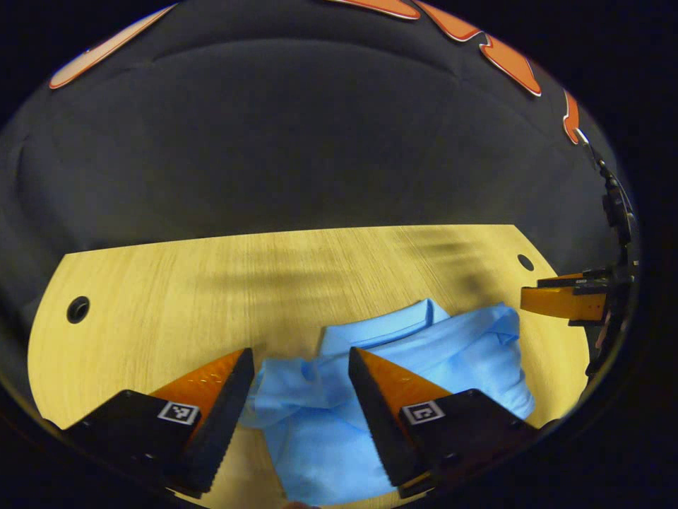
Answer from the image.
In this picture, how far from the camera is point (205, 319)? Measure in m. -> roughly 0.214 meters
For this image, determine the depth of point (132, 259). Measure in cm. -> roughly 25.3 centimeters
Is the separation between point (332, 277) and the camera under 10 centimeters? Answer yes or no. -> no
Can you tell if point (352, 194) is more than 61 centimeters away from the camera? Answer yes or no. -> no
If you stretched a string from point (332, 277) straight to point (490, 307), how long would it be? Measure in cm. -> roughly 24.7 centimeters
